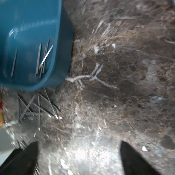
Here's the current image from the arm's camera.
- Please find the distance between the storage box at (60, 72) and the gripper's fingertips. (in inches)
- The gap between the jaw tips and the storage box at (60, 72) is about 4.3in.
